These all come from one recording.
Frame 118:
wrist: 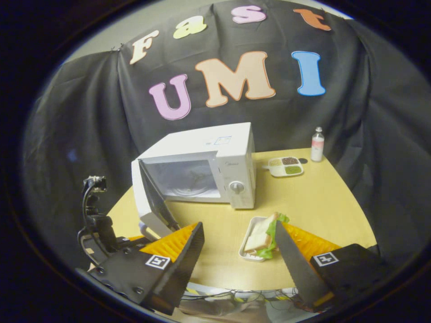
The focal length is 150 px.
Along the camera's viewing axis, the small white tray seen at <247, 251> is 29.3 centimetres out.
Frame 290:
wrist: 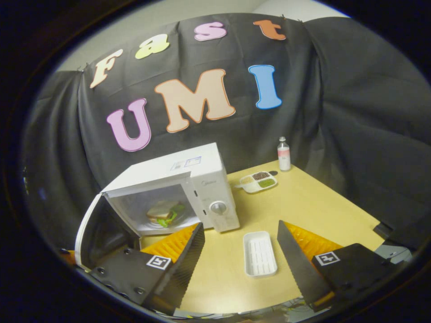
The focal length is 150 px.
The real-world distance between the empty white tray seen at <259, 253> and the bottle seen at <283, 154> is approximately 52.5 centimetres.
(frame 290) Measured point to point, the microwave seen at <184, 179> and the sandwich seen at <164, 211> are 21.5 centimetres apart.
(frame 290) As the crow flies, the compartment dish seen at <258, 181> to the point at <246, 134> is 29.7 centimetres.
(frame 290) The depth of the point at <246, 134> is 75.3 centimetres.
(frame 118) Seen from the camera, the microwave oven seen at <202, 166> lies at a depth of 73.7 centimetres.
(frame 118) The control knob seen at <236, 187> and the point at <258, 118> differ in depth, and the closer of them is the control knob seen at <236, 187>.
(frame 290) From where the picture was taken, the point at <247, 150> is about 78.7 centimetres away.
